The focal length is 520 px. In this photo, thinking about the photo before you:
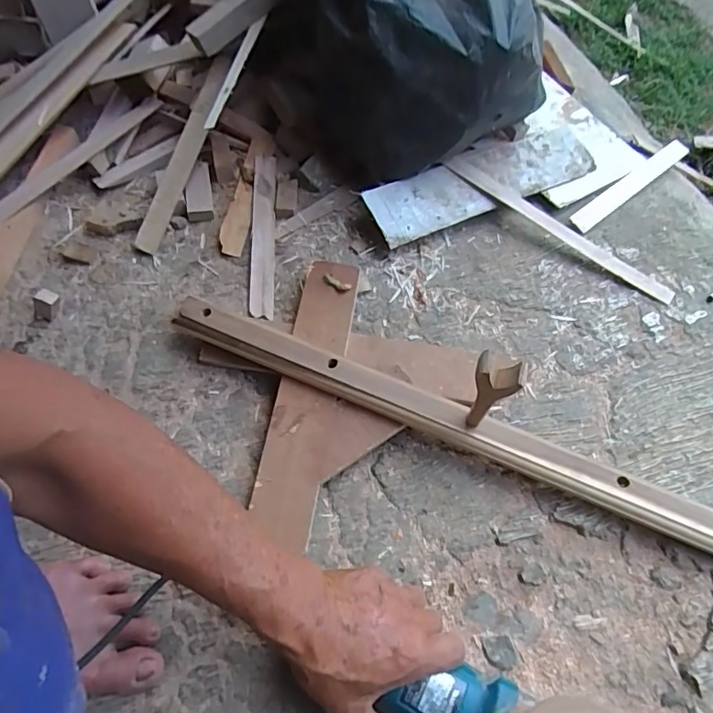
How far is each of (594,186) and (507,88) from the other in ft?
0.669

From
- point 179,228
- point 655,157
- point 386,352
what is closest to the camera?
point 386,352

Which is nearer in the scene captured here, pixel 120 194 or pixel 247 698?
pixel 247 698

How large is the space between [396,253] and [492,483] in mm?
301

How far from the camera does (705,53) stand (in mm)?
1058

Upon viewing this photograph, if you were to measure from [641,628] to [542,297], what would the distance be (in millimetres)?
360

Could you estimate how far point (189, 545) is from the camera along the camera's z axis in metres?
0.310

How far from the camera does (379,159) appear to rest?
64.1cm

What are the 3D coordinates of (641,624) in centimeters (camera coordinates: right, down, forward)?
(26.1, 24.5, 47.3)

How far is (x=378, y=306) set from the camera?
62.5cm

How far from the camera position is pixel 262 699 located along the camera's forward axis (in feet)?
1.412

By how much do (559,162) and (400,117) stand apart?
0.267 m

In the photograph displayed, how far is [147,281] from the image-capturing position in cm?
62.8

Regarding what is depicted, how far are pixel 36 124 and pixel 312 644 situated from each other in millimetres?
728

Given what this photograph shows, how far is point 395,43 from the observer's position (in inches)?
21.61

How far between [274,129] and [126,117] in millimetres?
209

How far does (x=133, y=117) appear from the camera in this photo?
0.725 meters

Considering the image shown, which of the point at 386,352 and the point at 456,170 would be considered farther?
the point at 456,170

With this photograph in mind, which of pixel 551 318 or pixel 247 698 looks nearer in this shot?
pixel 247 698

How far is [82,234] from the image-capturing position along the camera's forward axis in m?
0.652

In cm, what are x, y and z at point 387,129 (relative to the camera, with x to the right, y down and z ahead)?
(3.6, -26.5, 60.3)

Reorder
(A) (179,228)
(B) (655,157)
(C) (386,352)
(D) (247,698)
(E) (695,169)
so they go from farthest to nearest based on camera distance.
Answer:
(E) (695,169), (B) (655,157), (A) (179,228), (C) (386,352), (D) (247,698)

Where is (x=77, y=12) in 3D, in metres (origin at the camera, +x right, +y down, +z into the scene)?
(-0.414, -0.510, 0.766)
